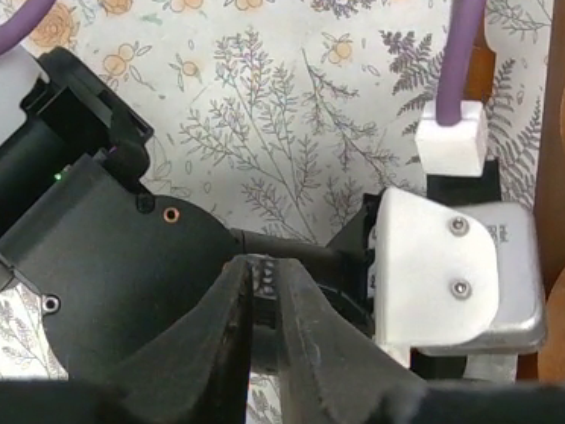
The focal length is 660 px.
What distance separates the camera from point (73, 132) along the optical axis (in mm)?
232

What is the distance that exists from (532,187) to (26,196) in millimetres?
306

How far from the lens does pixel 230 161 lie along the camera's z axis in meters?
0.373

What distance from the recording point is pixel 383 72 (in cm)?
40.0

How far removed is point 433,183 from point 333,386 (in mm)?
142

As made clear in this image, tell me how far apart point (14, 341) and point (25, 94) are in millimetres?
176

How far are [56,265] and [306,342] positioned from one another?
0.104 meters

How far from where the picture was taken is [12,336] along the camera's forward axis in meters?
0.339

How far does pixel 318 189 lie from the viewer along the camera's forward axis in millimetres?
382

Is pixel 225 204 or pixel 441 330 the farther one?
pixel 225 204

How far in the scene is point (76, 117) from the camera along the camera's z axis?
230 mm

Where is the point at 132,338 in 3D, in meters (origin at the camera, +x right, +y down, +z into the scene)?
(-0.041, 0.034, 0.178)

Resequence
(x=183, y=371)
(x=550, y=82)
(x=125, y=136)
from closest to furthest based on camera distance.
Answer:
(x=183, y=371)
(x=125, y=136)
(x=550, y=82)

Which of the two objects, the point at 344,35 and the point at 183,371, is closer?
the point at 183,371

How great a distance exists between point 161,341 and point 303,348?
2.1cm

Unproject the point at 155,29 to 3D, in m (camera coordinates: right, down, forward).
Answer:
(-0.073, -0.105, 0.373)

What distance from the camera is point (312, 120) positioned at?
387 mm

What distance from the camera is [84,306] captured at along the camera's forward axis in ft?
0.579

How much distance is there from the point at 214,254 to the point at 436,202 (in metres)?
0.073

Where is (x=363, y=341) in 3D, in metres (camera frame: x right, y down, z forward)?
(0.012, 0.019, 0.096)

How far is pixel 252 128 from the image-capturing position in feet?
1.242

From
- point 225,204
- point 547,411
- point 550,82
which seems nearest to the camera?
point 547,411

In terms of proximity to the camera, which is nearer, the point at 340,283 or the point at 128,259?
the point at 128,259
